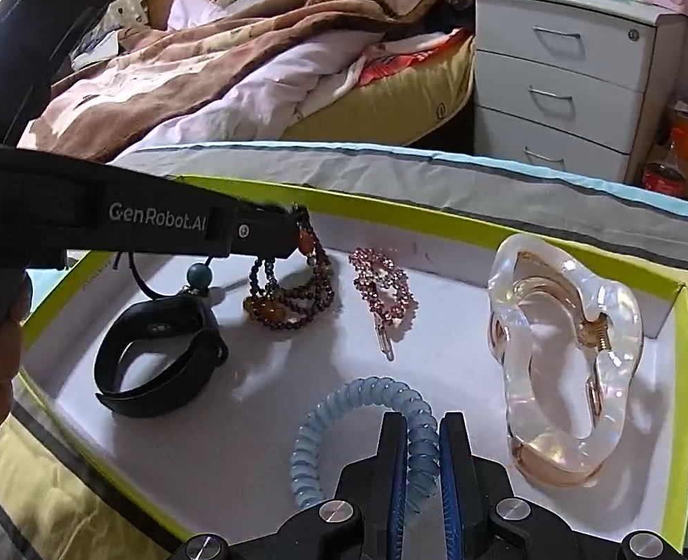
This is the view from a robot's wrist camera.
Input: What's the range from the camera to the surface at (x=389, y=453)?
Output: About 92 mm.
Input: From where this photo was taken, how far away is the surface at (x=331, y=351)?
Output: About 176 mm from the camera.
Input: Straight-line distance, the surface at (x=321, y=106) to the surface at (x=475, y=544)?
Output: My estimate is 772 mm.
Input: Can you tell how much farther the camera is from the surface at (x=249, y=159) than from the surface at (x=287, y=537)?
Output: Depth difference is 258 mm.
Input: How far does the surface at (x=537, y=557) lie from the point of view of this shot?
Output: 54 mm, roughly.
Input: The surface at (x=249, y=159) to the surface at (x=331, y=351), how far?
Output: They're about 206 mm apart.
